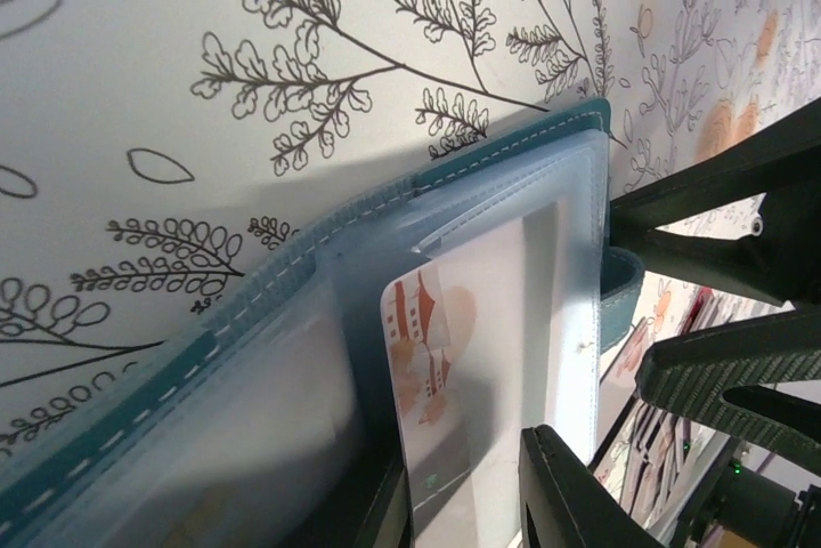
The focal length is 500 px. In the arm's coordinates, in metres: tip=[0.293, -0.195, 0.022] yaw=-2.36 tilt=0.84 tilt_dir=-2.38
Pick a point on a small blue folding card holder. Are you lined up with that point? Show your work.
Small blue folding card holder: at (31, 490)
Going straight down, the gripper lands at: (471, 451)
Offset right in the picture ≈ -0.057 m
Offset up in the picture ≈ 0.030 m, ignoring height (the point only appears below the landing spot because of the viewpoint)
Picture right, in the arm's axes = (cos(yaw), sin(yaw)) = (cos(-2.36), sin(-2.36)) = (-0.710, -0.704)
Picture up, in the arm's axes = (-sin(yaw), cos(yaw)) = (0.704, -0.710)
Move = offset right · picture right + offset up · picture up = -0.057 · (-0.710, -0.704) + 0.030 · (0.704, -0.710) = (0.062, 0.019) m
Goal = tip + move = (0.293, -0.195) + (0.062, 0.019) = (0.355, -0.176) m
Distance to move = √(0.062² + 0.019²) = 0.065 m
Lined up (within 0.02 m)? 0.065 ≥ 0.02, so no
